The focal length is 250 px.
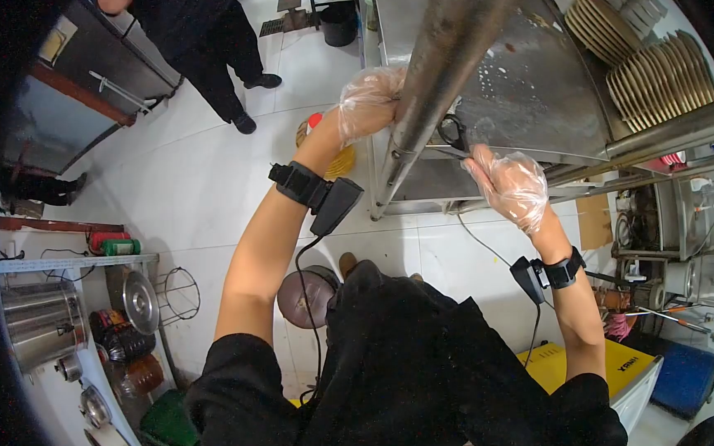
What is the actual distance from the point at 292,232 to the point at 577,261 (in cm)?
35.1

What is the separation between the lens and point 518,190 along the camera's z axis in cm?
24.3

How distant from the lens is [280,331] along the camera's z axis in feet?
4.193

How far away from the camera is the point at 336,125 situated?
25.6 centimetres

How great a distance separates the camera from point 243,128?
1.351 m

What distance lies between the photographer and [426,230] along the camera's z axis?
1335 mm

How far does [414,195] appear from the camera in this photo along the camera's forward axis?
0.724 meters

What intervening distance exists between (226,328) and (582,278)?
411 mm

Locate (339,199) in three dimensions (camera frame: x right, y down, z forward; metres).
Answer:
(-0.019, -0.026, 0.278)

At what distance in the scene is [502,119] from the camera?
0.989 ft

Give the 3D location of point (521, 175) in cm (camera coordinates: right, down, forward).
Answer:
(18.4, -5.7, 24.0)

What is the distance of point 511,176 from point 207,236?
1.571 meters

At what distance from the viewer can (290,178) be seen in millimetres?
258

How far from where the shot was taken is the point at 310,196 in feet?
0.905

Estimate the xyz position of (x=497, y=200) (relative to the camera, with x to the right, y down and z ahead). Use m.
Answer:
(0.166, -0.029, 0.269)

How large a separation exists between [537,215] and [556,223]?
0.038 meters
